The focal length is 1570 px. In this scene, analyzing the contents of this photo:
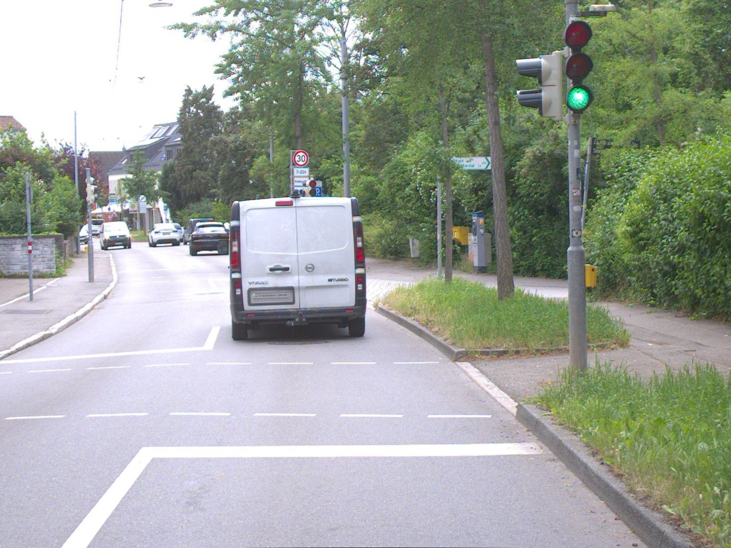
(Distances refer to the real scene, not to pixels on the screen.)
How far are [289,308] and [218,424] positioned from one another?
8.20 m

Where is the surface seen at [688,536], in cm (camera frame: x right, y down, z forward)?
(149, 120, 723)

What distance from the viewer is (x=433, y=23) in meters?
21.5

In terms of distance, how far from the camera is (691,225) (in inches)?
914

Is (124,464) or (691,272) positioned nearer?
(124,464)

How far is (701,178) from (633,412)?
13215mm

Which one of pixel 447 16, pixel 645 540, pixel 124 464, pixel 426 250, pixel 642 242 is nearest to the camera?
pixel 645 540

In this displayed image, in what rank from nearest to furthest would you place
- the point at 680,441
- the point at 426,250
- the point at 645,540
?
the point at 645,540
the point at 680,441
the point at 426,250

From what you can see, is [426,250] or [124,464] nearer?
[124,464]

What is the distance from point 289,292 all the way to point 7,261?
34.0 m

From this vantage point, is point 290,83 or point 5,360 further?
point 290,83

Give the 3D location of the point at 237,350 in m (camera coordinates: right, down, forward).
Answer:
(-1.61, 0.96, 19.68)

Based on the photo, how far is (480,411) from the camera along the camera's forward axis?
42.3 feet

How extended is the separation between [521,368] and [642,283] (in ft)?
40.2

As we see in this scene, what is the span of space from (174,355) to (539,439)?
9.07m

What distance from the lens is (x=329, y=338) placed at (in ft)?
70.3

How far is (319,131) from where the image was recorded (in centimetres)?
5816

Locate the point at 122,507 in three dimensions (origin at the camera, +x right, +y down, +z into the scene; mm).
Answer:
(-1342, 1282, 8659)

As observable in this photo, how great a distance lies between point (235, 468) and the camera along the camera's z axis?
32.7 feet

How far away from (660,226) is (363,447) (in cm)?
1566

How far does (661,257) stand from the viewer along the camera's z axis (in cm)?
2559

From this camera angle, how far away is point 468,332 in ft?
60.4

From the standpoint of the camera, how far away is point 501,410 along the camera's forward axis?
1295 cm
